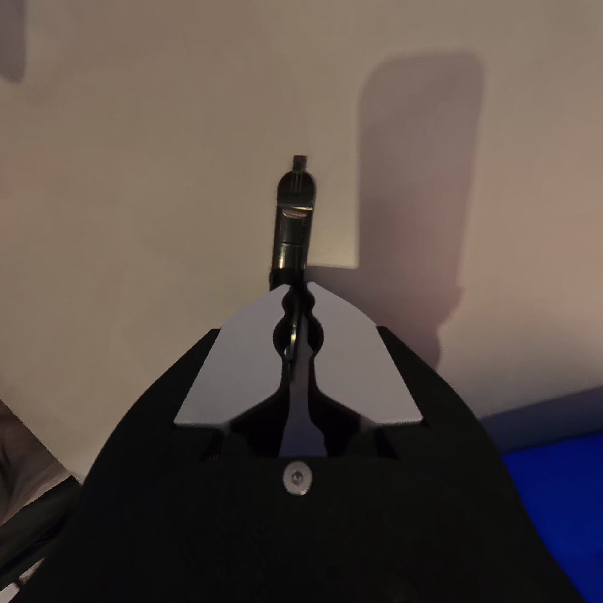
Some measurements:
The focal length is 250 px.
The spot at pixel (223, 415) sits 66 millimetres from the camera.
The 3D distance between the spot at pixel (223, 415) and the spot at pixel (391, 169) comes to 122 millimetres.
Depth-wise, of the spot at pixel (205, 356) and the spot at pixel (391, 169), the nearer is the spot at pixel (205, 356).
